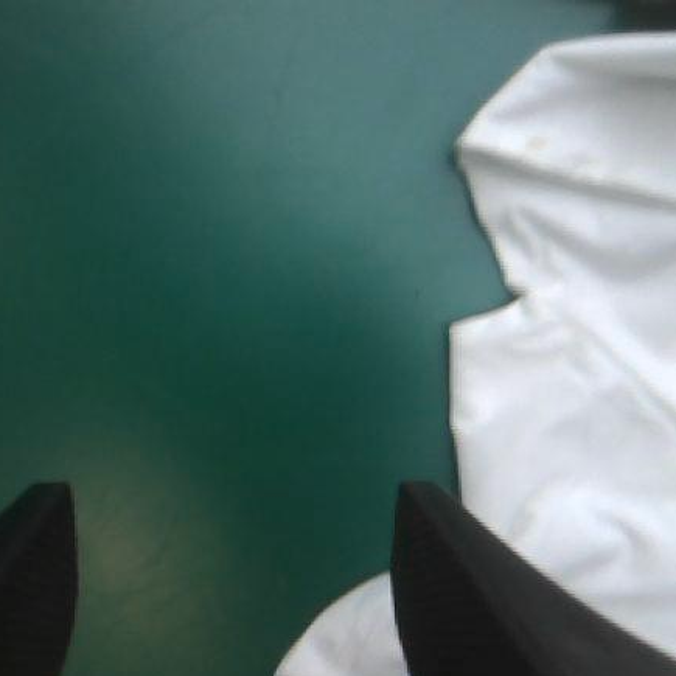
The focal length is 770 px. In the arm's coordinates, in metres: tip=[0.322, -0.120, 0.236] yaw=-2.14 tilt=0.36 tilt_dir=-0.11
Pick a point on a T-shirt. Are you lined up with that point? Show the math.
T-shirt: pixel (597, 373)
Spot straight below the gripper: (309, 401)
Offset right in the image ≈ 0.095 m
Offset up in the image ≈ 0.009 m
Image right, in the arm's axes = (cos(yaw), sin(yaw)) = (cos(-2.14), sin(-2.14)) = (-0.539, -0.842)
Image up, in the arm's axes = (-sin(yaw), cos(yaw)) = (0.842, -0.539)
Move = offset right × image right + offset up × image up = 0.095 × (-0.539, -0.842) + 0.009 × (0.842, -0.539) = (-0.044, -0.085) m
New position = tip + move = (0.322, -0.120) + (-0.044, -0.085) = (0.278, -0.205) m
Length of the move = √((-0.044)² + (-0.085)²) = 0.096 m
Lined up (within 0.02 m)? 0.096 ≥ 0.02, so no
